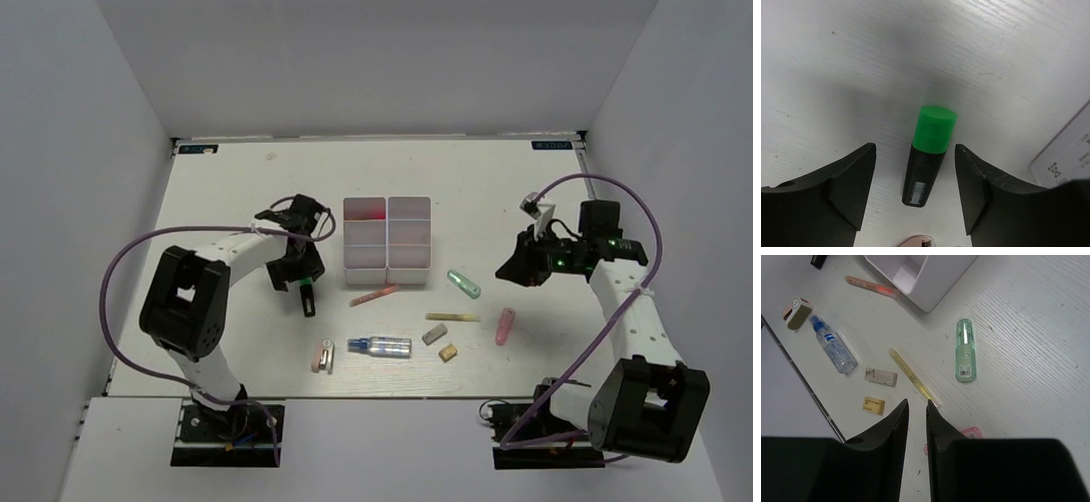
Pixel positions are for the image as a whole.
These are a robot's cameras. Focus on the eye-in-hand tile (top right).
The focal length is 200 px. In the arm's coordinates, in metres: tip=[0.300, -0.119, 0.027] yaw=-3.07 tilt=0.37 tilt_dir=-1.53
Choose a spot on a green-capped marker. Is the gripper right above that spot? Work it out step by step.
Green-capped marker: pixel (925, 159)
Spot straight below the gripper: (914, 145)
Gap right in the image ≈ 0.008 m
Gap up in the image ≈ -0.011 m
Image right, in the arm's axes = (cos(yaw), sin(yaw)) = (cos(-3.07), sin(-3.07)) = (-0.997, -0.072)
Image up, in the arm's axes = (-sin(yaw), cos(yaw)) = (0.072, -0.997)
Move = gap right × image right + gap up × image up = 0.008 × (-0.997, -0.072) + (-0.011) × (0.072, -0.997) = (-0.009, 0.010) m
New position = tip + move = (0.300, -0.119) + (-0.009, 0.010) = (0.291, -0.109) m
Length of the move = √((-0.009)² + 0.010²) = 0.013 m
Lined up (within 0.02 m)? 0.013 < 0.02, so yes
